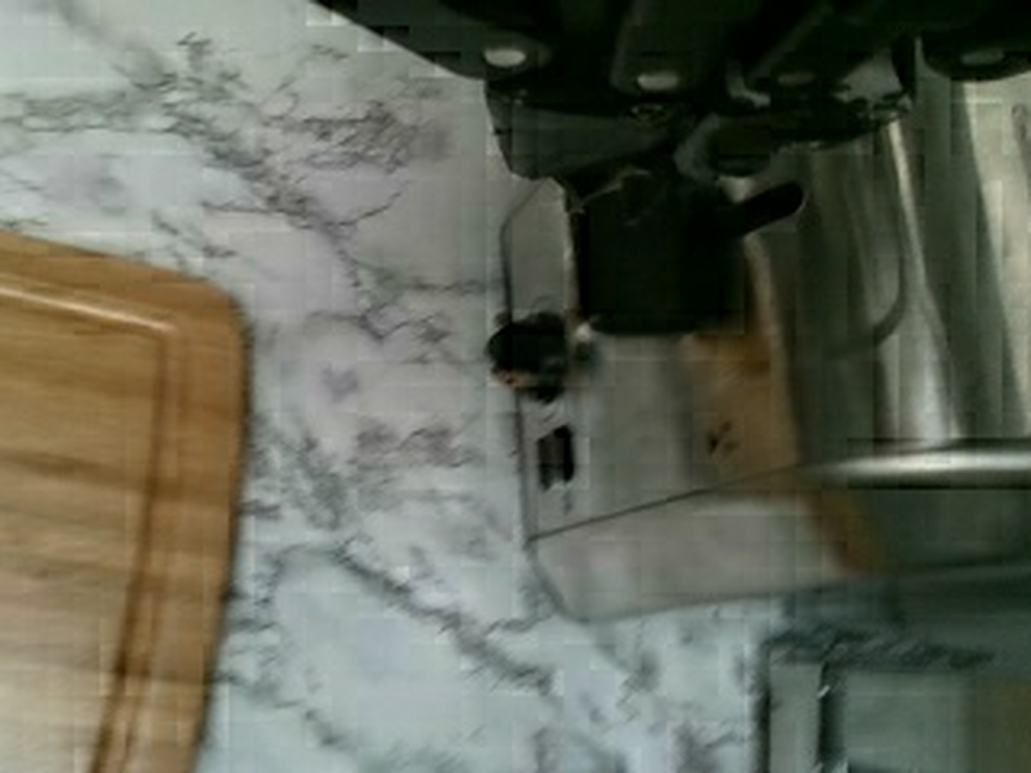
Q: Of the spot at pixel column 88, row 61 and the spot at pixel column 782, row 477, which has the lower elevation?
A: the spot at pixel column 88, row 61
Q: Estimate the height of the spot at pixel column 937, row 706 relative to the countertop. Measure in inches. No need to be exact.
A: 4 in
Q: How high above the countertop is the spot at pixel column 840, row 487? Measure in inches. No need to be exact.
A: 6 in
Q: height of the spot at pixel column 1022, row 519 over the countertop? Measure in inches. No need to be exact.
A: 7 in
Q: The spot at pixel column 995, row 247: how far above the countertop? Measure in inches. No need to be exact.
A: 7 in
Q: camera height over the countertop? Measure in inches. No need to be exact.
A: 13 in
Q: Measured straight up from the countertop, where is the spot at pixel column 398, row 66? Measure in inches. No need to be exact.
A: 0 in
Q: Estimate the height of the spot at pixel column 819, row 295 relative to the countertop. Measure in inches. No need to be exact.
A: 7 in
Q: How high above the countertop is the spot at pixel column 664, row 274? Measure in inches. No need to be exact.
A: 6 in
